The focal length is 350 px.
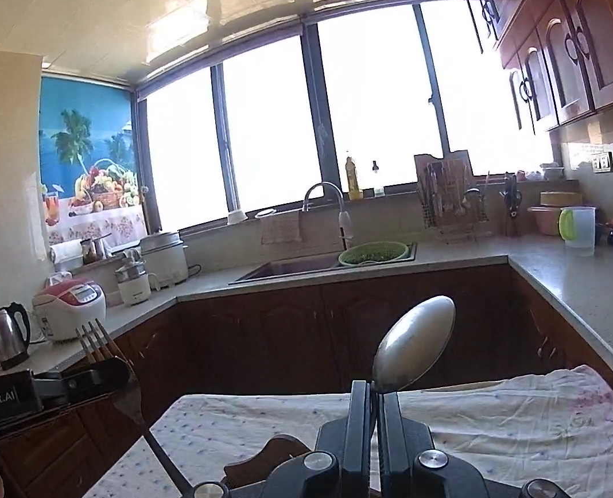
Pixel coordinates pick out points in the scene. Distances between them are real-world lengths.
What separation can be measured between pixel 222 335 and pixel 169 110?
171.0 cm

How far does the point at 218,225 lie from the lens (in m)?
2.211

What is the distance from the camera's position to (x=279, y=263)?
1.894m

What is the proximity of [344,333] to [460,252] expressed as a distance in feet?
1.812

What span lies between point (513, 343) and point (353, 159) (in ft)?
3.868

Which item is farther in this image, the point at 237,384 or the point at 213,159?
the point at 213,159

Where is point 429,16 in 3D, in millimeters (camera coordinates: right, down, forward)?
(643, -1424, 1693)

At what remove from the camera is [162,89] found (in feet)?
7.517

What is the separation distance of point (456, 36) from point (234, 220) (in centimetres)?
171.4

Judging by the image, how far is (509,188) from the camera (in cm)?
138.4

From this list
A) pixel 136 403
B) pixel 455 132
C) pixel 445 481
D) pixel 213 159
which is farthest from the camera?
pixel 213 159

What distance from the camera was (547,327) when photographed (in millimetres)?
712

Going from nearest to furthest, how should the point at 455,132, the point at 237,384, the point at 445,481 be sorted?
the point at 445,481
the point at 237,384
the point at 455,132

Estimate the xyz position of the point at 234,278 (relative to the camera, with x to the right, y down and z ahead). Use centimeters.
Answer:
(-34.7, 13.4, 167.6)

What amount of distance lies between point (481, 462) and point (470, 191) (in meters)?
1.317

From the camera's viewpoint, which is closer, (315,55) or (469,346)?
(469,346)

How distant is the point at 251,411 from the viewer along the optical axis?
560 mm

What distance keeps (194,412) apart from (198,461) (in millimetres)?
156

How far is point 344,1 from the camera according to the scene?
1.776 meters

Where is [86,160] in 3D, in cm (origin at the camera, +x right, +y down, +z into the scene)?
(-139.3, -59.1, 186.6)

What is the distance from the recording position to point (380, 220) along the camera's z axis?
1753 mm

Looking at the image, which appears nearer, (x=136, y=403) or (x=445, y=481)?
(x=445, y=481)

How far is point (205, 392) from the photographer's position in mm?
1623
